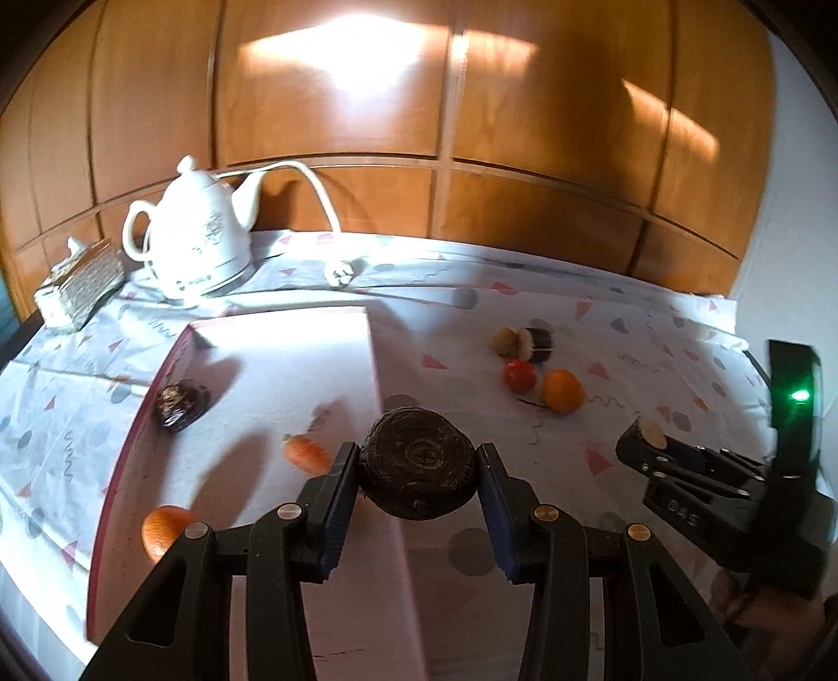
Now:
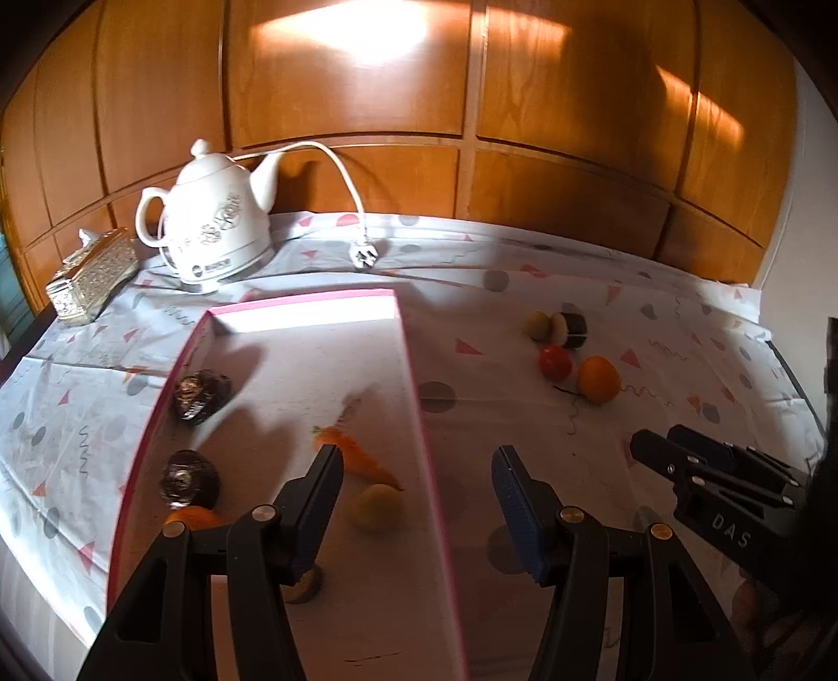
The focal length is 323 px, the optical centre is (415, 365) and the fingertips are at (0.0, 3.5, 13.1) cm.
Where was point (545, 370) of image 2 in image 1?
[509, 383]
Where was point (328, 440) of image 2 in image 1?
[297, 447]
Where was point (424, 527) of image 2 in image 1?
[387, 529]
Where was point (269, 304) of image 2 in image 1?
[247, 319]
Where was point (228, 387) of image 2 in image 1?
[207, 397]
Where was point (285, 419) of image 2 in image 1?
[259, 428]
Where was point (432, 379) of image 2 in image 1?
[399, 392]
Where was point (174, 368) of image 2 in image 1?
[156, 378]
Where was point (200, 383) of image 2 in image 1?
[181, 391]
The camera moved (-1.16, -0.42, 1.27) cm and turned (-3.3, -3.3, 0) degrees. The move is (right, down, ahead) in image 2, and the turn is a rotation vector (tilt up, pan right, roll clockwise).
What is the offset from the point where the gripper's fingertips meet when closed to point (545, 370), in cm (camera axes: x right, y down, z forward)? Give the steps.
Match in image 1: (509, 383)
Lens distortion: too large to triangulate
Depth by eye ≈ 25.7 cm
Right of the camera ≈ 10.9 cm
Down from the camera ≈ 0.5 cm
From the fingertips = (right, down, depth) - fingertips = (10.9, 0.5, 25.7) - (0.0, 3.5, 13.1) = (10.9, -3.0, 12.6) cm
Would the fingertips close on that exact spot? no
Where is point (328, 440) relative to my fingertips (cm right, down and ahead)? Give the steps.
Match in image 1: (297, 447)
Lens distortion: too large to triangulate
Depth by eye ≈ 17.5 cm
Right of the camera ≈ -5.0 cm
Down from the camera ≈ 4.3 cm
From the fingertips = (right, down, depth) - fingertips = (-5.0, 4.3, 17.5) - (0.0, 3.5, 13.1) = (-5.0, 0.8, 4.4) cm
Would the fingertips close on that exact spot? no
